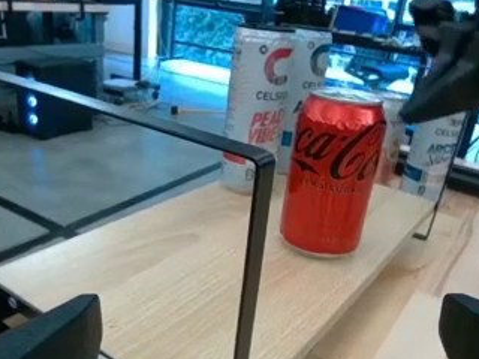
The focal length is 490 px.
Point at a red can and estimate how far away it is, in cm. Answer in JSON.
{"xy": [340, 127], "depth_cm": 35.3}
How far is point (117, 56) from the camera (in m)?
3.870
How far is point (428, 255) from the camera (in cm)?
53.5
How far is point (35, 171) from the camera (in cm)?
263.9
